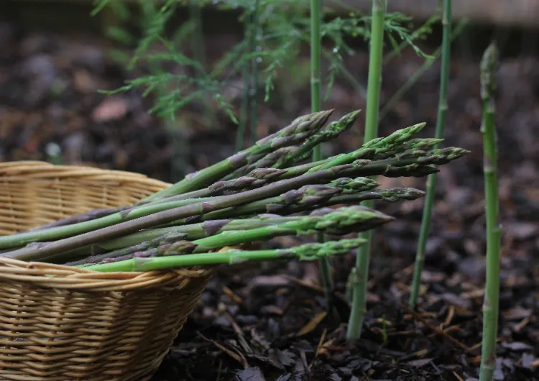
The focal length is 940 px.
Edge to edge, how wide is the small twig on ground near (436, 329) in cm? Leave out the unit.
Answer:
0.3
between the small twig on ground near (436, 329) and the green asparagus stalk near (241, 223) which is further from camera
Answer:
small twig on ground
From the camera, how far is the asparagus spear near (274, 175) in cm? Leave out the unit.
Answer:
45.5
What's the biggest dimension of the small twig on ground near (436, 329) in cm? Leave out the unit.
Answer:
4.7
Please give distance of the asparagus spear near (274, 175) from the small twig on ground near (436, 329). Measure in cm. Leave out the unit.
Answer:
14.5
